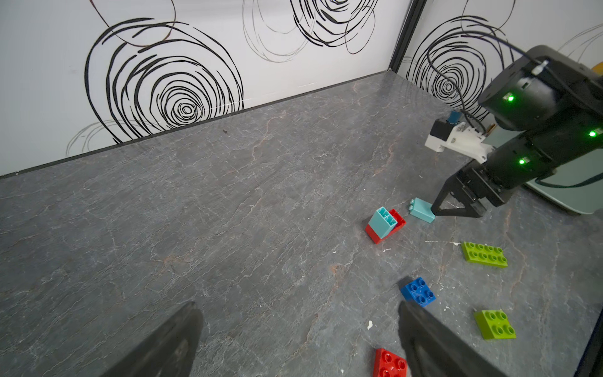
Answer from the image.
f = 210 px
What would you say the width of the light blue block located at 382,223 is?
Roughly 3.7 cm.
